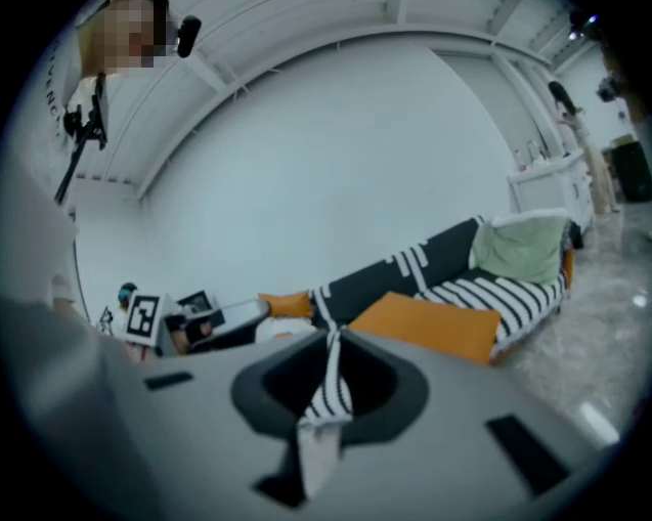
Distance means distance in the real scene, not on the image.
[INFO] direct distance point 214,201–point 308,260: 107 cm
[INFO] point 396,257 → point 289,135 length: 123 cm
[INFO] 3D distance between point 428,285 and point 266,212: 126 cm
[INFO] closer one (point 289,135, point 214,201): point 289,135
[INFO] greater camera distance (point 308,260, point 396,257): point 308,260
